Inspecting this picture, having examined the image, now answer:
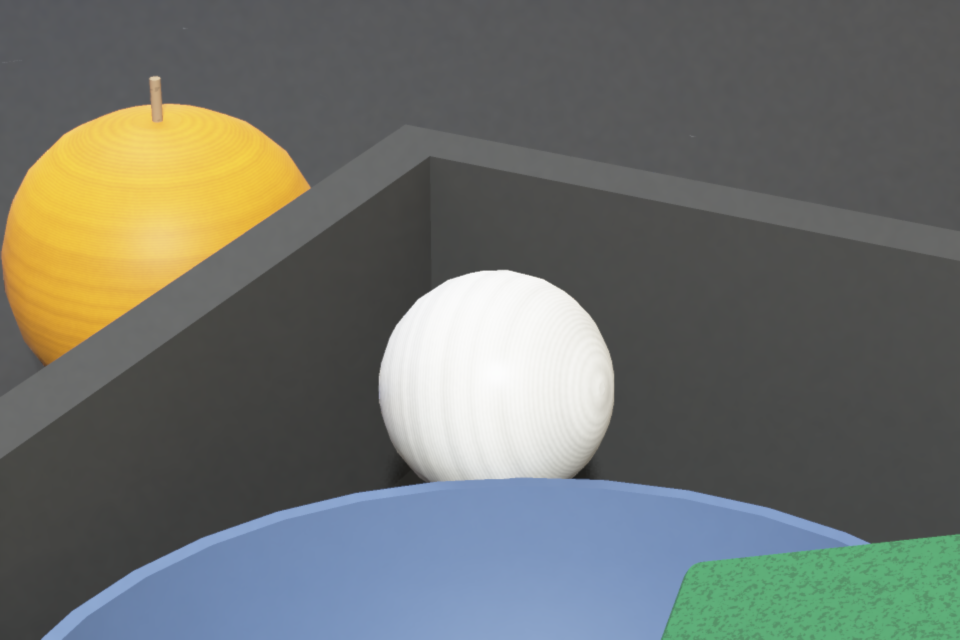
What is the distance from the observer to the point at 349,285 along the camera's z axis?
520mm

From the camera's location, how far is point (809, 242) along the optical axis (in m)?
0.51

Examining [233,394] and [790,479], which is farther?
[790,479]

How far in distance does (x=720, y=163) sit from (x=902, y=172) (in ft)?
0.17

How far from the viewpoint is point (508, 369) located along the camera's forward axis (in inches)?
17.22

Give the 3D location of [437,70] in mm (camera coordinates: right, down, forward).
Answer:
(-14, -80, 803)

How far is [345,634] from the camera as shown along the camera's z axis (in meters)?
0.44

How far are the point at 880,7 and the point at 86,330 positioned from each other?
387 mm

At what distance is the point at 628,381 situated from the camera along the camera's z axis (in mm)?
540

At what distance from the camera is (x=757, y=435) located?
0.53 m

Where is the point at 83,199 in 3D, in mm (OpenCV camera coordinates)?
(-88, -27, 558)

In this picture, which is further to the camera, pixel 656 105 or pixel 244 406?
pixel 656 105

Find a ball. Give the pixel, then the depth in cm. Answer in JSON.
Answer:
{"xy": [496, 381], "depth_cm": 43.7}

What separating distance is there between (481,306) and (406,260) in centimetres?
9.9

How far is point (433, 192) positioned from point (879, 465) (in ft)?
0.37

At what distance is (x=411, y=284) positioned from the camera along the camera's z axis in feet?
1.79

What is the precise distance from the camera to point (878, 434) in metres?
0.52

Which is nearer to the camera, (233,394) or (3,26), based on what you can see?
(233,394)
